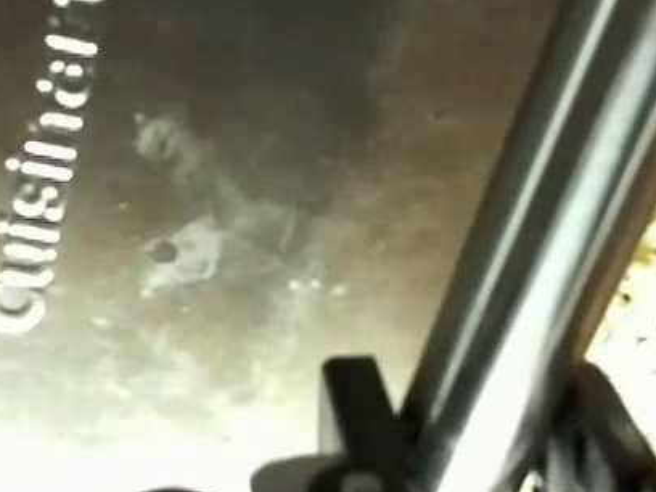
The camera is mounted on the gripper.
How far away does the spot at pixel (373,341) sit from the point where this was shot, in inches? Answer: 9.1in
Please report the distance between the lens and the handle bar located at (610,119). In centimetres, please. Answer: 13.8cm
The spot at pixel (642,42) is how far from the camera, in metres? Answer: 0.135m
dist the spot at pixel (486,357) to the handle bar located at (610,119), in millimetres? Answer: 33mm
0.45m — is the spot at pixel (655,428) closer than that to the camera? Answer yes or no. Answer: no
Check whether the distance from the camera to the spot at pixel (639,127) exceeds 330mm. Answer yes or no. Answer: no
